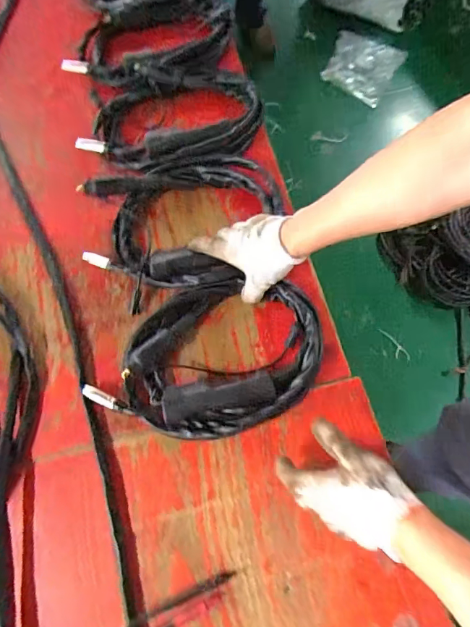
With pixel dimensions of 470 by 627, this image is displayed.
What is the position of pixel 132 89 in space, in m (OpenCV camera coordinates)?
(-0.195, -0.426, 0.790)

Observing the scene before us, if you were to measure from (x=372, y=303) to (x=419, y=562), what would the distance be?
1.089 metres

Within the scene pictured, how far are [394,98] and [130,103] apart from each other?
1.459 metres

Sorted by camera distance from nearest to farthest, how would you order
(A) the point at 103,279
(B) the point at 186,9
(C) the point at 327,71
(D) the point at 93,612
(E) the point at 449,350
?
1. (D) the point at 93,612
2. (A) the point at 103,279
3. (B) the point at 186,9
4. (E) the point at 449,350
5. (C) the point at 327,71

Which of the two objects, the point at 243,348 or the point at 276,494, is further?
the point at 243,348

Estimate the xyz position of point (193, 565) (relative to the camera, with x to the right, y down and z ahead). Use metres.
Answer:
(-0.053, 0.320, 0.528)

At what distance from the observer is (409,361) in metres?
1.337

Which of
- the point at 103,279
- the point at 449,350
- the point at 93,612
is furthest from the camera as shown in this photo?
the point at 449,350

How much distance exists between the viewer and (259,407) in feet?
1.876

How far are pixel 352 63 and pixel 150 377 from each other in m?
1.718

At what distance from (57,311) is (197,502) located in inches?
14.20

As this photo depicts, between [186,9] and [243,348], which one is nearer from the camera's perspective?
[243,348]

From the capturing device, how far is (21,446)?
583 millimetres

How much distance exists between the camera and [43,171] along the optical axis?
0.735 metres

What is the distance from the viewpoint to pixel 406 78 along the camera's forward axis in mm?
1805

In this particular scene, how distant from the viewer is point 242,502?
55.7 centimetres

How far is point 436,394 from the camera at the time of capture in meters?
1.293

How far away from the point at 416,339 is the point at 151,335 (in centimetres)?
103.8

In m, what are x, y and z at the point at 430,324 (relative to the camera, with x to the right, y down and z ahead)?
(0.643, 0.037, 1.365)

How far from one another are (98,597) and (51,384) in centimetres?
28.7

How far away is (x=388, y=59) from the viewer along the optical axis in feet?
5.763

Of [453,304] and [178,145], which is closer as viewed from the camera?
[178,145]

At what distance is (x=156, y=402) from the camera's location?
58.3 cm
